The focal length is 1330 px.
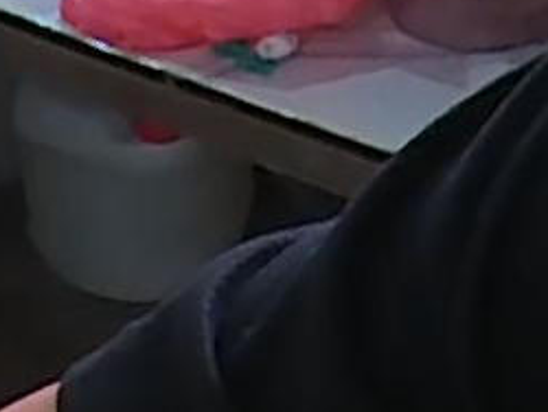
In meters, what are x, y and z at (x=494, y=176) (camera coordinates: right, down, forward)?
(0.041, -0.006, 0.249)

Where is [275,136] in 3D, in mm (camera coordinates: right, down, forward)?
(1, -53, 1028)

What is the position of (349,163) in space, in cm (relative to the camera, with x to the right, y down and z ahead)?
(5.9, -3.3, 104.5)

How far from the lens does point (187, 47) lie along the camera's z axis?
1.044 meters

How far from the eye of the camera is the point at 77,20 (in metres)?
1.063

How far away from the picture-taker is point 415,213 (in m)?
0.256

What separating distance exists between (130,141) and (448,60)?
1.589ft

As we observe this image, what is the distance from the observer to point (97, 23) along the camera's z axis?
1.056 metres

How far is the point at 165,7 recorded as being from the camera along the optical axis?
40.66 inches

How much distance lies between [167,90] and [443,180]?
834mm

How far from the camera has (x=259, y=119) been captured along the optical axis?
1027 millimetres

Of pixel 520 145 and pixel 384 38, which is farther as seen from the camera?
pixel 384 38

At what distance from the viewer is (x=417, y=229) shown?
0.255 m

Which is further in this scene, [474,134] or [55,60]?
[55,60]

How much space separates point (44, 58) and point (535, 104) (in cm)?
87.5

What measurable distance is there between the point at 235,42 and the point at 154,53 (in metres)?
0.065

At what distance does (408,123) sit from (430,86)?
34 mm

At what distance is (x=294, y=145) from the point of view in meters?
1.031

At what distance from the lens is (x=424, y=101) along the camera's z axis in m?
1.053

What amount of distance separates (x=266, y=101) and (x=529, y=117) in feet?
2.583
